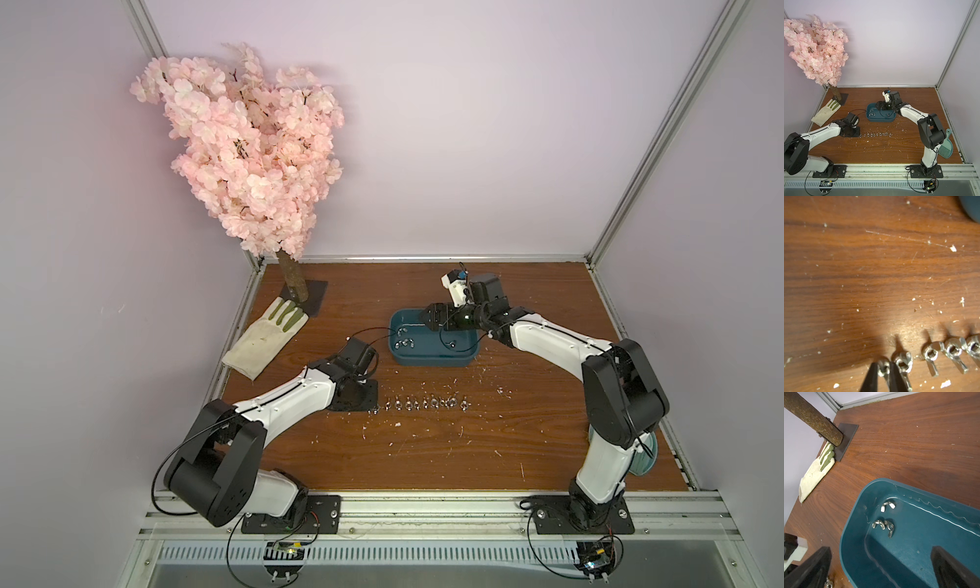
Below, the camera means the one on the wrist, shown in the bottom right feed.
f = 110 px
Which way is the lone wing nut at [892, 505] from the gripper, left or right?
Right.

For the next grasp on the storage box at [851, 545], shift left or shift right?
Left.

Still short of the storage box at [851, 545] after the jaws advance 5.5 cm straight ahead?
Yes.

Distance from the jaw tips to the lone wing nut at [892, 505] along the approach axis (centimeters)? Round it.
Approximately 13 cm.

